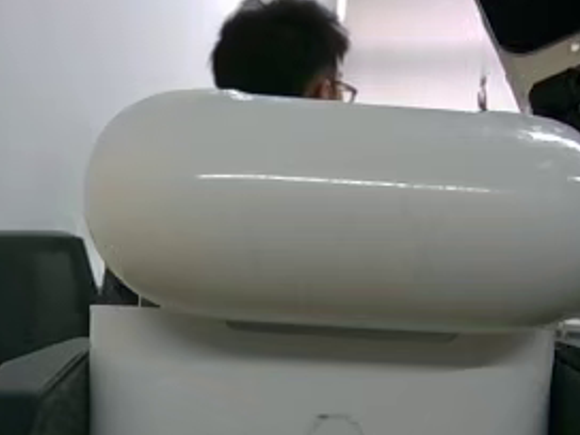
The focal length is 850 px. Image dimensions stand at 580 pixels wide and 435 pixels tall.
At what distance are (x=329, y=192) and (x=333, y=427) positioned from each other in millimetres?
25

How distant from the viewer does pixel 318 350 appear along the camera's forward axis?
88 mm

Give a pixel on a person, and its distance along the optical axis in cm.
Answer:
(282,39), 119.0 cm

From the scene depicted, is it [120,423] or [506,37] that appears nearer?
[120,423]

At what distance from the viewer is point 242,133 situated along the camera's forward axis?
0.271ft

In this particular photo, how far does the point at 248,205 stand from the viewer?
7.9 centimetres

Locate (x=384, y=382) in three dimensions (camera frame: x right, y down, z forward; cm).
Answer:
(1.0, 1.7, 8.7)

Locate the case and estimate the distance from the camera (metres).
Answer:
(325, 378), 0.087 metres

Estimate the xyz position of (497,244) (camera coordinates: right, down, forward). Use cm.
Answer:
(2.0, 0.3, 8.0)

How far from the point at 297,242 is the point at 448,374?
0.075 feet

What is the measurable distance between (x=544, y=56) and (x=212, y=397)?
0.145m

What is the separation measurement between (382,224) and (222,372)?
23mm

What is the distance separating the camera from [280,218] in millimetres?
79

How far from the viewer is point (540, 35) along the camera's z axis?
7.88 inches

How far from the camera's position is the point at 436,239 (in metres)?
0.080

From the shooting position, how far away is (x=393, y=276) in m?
0.081

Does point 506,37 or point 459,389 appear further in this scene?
point 506,37

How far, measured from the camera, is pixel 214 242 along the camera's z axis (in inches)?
3.11
